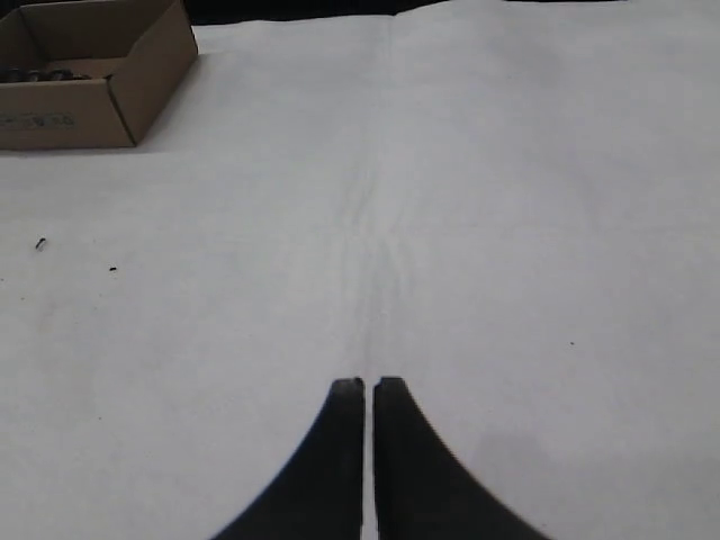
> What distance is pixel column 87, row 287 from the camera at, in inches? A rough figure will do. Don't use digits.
Eleven inches
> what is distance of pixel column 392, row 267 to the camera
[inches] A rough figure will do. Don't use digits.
Eleven inches
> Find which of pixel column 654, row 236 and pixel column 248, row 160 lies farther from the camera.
Pixel column 248, row 160
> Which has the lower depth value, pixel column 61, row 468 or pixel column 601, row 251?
Pixel column 61, row 468
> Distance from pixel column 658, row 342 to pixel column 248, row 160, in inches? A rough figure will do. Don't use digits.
Ten inches
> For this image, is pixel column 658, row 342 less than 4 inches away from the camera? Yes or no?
No
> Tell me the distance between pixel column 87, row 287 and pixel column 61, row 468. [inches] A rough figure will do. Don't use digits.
Four inches
